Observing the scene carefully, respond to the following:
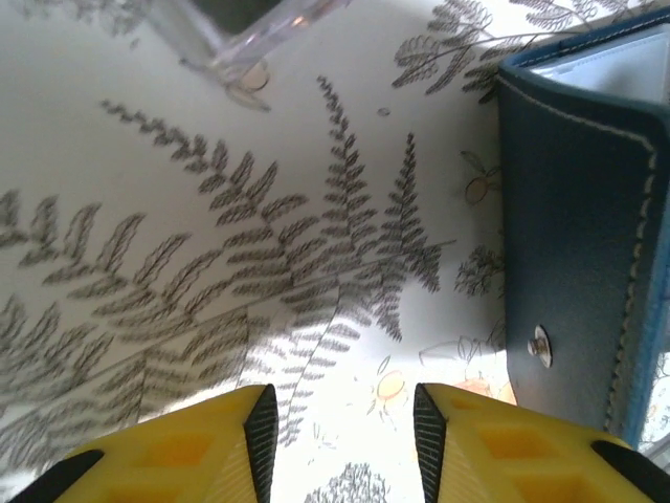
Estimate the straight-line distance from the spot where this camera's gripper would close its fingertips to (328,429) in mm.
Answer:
38

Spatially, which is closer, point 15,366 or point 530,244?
point 15,366

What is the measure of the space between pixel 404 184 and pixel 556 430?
0.067 m

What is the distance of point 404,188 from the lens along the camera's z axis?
110 mm

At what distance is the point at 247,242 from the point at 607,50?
0.121 metres

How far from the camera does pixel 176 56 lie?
76 mm

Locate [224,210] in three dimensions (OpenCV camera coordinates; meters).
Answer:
(-0.025, -0.009, 0.090)

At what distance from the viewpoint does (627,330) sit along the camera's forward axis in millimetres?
72

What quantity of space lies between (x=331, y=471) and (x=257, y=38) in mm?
126

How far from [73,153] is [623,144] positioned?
0.093 metres

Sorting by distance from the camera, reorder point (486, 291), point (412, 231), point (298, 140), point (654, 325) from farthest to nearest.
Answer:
point (486, 291)
point (412, 231)
point (298, 140)
point (654, 325)

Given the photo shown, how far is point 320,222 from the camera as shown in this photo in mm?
101

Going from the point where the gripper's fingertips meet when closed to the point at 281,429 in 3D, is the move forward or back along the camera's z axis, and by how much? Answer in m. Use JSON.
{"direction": "forward", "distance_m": 0.023}

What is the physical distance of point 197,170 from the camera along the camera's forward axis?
8.4 cm

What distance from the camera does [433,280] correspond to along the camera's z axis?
126 mm

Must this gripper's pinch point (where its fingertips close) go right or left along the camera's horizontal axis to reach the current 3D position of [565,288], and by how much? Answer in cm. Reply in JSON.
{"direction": "right", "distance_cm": 5.1}

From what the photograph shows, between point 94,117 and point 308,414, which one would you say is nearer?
point 94,117

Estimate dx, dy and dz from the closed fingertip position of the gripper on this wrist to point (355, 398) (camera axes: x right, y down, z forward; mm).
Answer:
(3, 11, 33)

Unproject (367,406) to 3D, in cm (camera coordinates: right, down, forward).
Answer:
(0.9, 4.9, 13.0)

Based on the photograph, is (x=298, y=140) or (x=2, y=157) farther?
(x=298, y=140)

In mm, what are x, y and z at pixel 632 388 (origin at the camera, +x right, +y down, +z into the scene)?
(55, 25, 75)

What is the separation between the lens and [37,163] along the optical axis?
72 millimetres

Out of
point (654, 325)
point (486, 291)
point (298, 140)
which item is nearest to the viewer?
point (654, 325)

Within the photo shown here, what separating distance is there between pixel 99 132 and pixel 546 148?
9.1 cm

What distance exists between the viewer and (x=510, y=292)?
0.137 m

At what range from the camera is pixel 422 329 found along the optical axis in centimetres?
13.0

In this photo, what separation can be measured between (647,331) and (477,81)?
0.244ft
